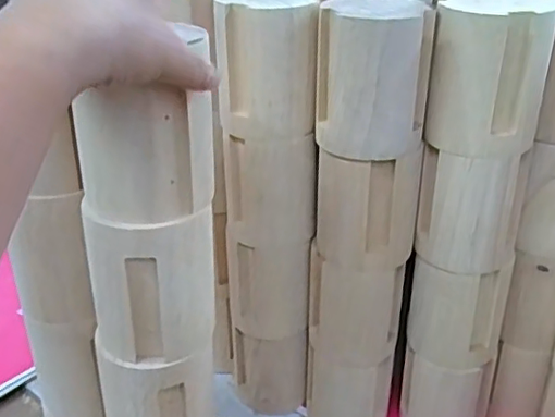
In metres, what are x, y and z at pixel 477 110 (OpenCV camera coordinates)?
(0.137, -0.067, 0.435)

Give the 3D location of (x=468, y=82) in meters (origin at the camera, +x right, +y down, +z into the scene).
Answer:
(0.130, -0.086, 0.432)

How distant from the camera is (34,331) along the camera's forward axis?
46.3cm

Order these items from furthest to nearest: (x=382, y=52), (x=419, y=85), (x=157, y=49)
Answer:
(x=419, y=85) → (x=382, y=52) → (x=157, y=49)

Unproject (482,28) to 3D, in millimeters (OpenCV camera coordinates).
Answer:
(134, -117, 413)

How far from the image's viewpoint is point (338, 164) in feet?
1.544

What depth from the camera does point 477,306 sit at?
51.3 cm

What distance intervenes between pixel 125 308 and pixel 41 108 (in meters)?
0.187

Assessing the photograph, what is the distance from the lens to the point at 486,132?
1.437ft

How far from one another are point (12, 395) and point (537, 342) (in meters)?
0.518

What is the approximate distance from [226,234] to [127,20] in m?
0.328

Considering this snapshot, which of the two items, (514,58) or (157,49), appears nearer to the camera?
(157,49)

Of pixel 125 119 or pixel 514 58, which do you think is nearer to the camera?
pixel 125 119

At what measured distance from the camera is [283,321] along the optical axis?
1.912 ft

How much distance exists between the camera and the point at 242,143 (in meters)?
0.499

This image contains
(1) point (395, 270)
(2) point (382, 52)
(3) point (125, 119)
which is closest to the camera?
(3) point (125, 119)

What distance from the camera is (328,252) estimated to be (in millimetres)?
511

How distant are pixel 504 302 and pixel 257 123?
0.258 meters

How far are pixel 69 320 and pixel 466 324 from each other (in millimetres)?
311

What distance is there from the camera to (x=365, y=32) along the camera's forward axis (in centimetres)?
41.2

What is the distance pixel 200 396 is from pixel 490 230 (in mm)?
245

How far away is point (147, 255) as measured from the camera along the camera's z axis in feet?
1.218

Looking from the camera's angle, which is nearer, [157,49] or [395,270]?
[157,49]
